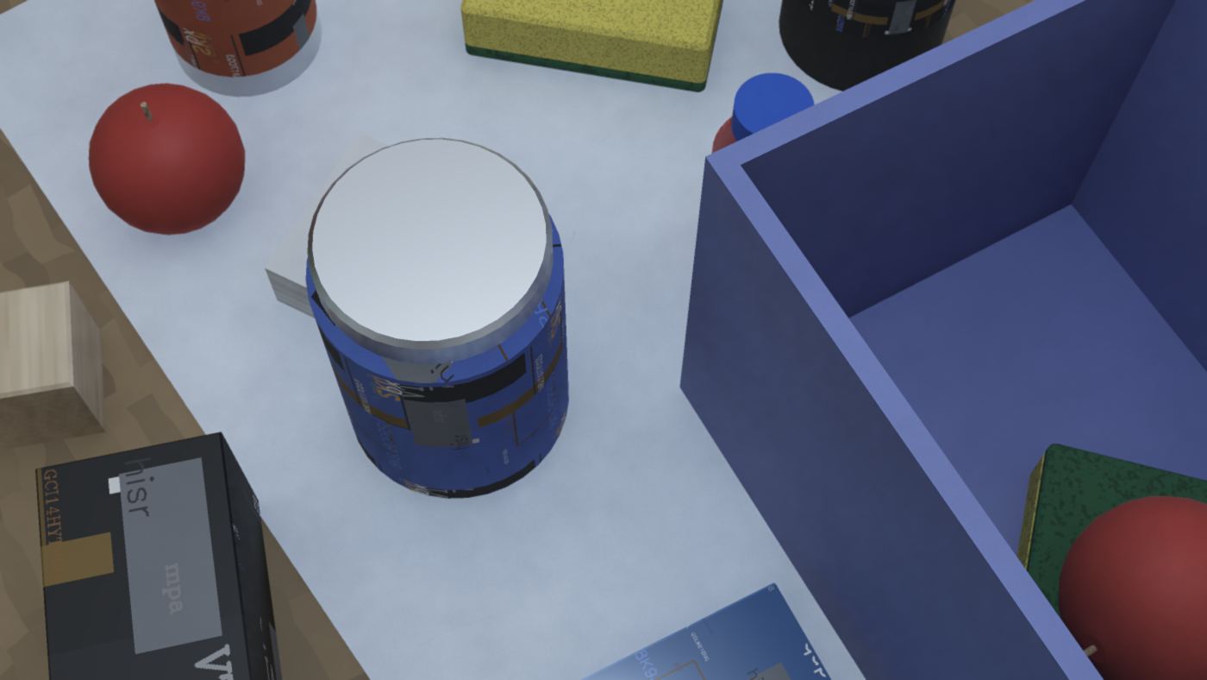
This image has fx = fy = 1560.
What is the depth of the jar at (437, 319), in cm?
53.3
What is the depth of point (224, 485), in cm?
54.5
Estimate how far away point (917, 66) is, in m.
0.50
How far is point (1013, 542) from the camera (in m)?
0.61
